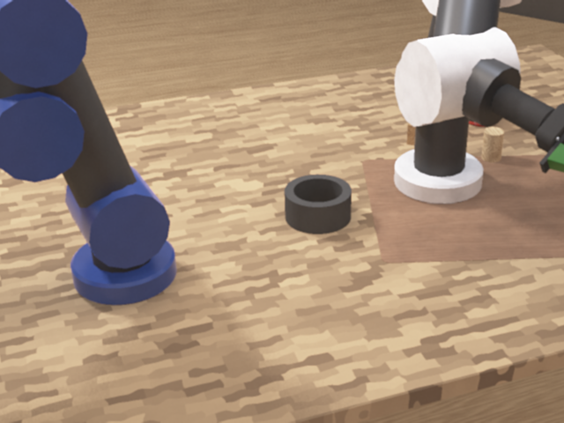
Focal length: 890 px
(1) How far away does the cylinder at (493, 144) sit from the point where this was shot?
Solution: Approx. 152 centimeters
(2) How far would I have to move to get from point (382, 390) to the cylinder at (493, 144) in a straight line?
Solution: Approx. 62 centimeters
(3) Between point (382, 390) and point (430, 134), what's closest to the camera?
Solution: Point (382, 390)
